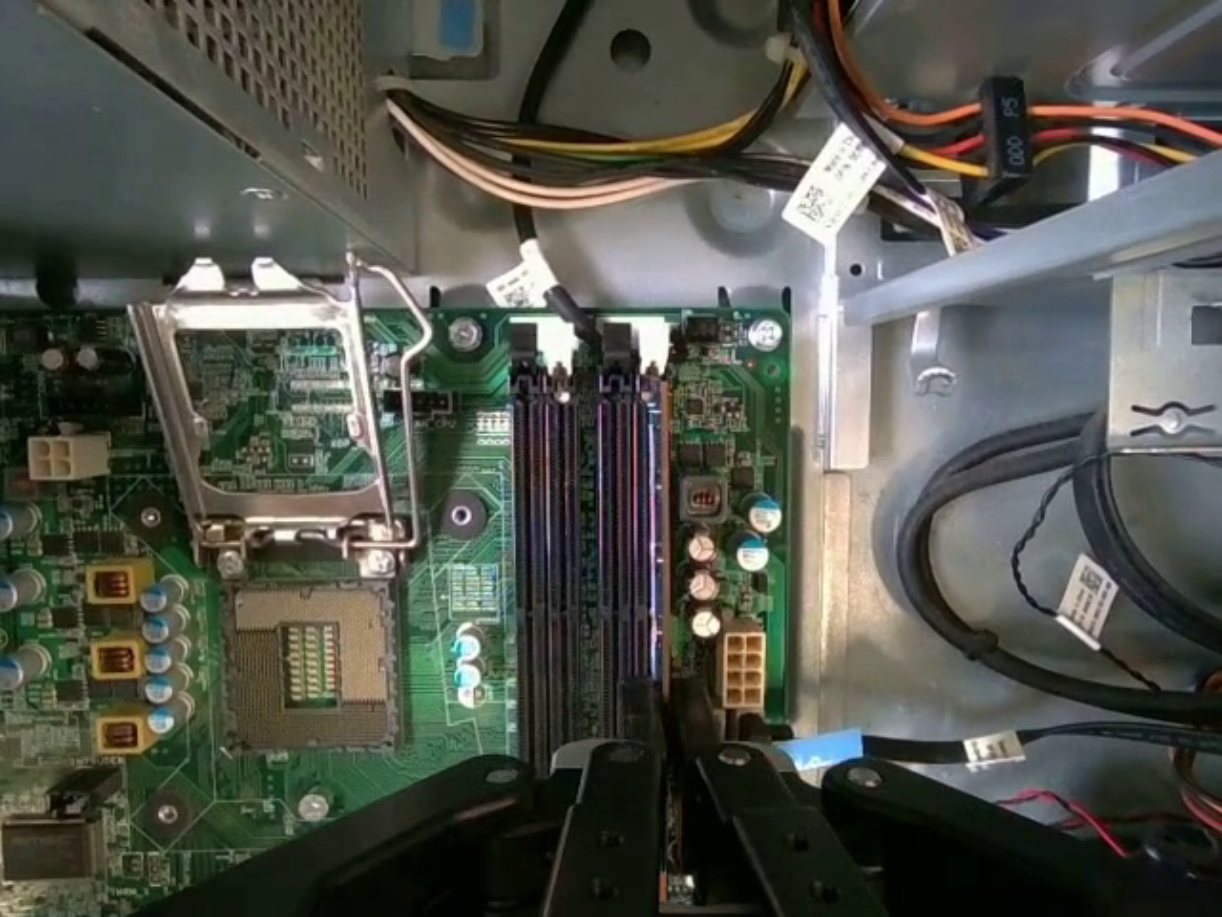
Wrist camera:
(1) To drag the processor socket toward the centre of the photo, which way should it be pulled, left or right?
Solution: right
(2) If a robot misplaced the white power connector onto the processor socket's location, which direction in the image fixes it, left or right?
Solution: right
